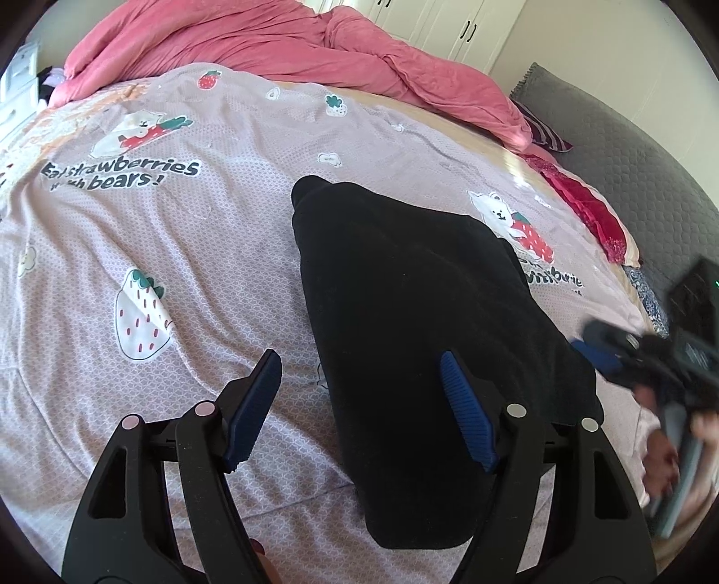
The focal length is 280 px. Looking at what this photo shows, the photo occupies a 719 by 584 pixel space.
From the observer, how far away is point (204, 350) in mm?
146

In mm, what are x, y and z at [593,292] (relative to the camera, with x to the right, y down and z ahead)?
(427, 11, 370)

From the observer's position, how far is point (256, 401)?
8.4cm

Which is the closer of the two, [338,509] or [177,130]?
[338,509]

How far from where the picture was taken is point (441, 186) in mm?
381

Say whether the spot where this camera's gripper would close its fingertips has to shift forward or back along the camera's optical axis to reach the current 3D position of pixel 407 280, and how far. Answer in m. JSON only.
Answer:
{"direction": "forward", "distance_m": 0.031}

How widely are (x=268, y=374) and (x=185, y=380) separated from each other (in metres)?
0.077

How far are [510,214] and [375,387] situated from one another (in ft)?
1.334

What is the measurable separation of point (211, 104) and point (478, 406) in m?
0.489

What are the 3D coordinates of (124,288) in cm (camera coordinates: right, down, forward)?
(-16.5, 0.2, 14.3)

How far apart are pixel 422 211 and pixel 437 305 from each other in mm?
102

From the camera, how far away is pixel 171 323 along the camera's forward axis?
0.474 ft

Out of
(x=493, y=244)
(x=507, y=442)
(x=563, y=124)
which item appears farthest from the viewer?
(x=563, y=124)

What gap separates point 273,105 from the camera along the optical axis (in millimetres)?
379

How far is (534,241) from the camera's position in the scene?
1.246ft

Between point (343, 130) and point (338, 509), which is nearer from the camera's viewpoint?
point (338, 509)

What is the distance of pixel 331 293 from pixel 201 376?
0.091 meters

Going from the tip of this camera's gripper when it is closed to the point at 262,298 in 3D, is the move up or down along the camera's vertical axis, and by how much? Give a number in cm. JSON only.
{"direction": "up", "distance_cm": 2.6}

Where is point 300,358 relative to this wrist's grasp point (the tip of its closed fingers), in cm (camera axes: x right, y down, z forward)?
(-3.7, 1.1, 3.8)

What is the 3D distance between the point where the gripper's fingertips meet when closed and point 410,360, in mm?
26

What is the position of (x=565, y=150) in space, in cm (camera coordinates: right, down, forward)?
(114.1, -75.1, 107.8)

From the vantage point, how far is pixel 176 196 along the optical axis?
205mm

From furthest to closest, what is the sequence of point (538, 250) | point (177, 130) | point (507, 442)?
point (538, 250) → point (177, 130) → point (507, 442)

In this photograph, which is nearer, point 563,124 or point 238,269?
point 238,269

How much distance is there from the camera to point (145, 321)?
0.458 feet

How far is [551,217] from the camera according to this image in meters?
0.501

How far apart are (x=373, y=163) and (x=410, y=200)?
79 millimetres
